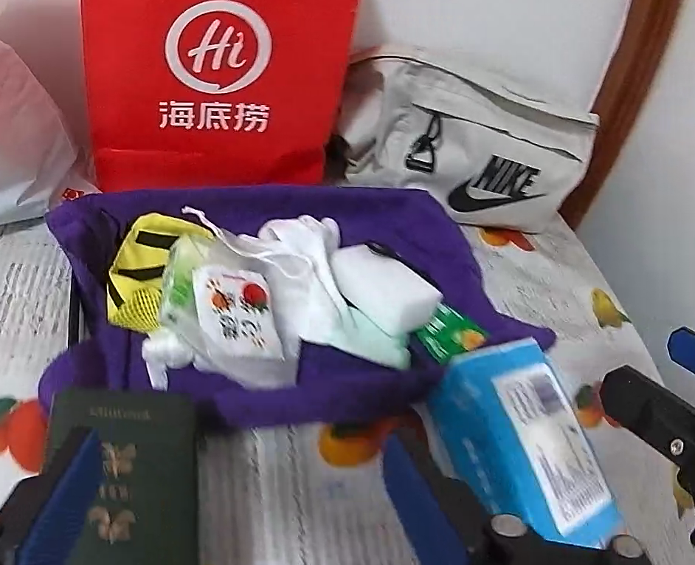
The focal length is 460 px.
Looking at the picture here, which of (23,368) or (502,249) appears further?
(502,249)

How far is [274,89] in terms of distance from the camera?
36.8 cm

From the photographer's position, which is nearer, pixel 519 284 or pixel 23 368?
pixel 23 368

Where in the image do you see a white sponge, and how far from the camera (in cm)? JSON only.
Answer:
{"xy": [386, 281], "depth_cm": 34.4}

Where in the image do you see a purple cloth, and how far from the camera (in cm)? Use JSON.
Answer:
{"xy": [353, 399], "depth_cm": 28.7}

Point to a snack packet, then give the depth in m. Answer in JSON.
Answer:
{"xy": [236, 318], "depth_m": 0.279}

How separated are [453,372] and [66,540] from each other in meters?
0.26

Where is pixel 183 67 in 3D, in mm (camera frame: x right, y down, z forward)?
(-126, -182, 329)

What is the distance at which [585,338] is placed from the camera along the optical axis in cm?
45.6

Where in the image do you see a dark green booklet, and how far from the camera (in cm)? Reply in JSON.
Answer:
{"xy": [130, 504], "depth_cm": 16.7}

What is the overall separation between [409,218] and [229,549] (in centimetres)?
33.7

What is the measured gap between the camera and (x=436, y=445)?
0.31 meters

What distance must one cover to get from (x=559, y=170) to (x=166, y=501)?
54.0 cm

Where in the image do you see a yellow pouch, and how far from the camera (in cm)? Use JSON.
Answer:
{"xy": [136, 274], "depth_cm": 30.2}

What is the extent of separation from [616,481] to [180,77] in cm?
52.0

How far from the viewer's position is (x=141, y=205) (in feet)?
1.15

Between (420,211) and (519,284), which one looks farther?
(519,284)

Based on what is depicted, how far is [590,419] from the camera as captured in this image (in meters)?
0.38

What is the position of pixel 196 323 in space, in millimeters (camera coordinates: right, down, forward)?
(-90, 25, 260)

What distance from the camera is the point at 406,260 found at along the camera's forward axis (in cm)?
43.1

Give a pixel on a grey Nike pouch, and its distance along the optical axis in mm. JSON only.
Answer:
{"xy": [471, 142], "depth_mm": 453}

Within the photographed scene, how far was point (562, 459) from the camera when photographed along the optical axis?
26.4 cm

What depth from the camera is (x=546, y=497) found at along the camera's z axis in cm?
24.1
